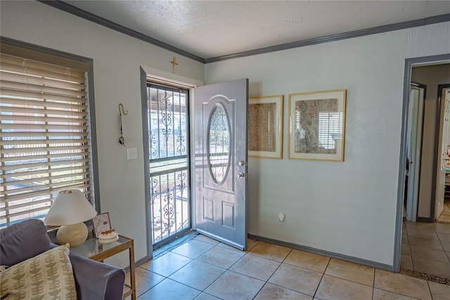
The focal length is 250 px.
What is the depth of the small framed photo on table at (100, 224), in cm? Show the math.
Opposite edges: (108, 212), (96, 237)
Physical span ≈ 22.7 cm
Span in the image = √((108 - 96)² + (237 - 212)²) = 28 px
Distance = focal length × physical span / span in the image = 250 × 22.7 / 28 = 202.7 cm
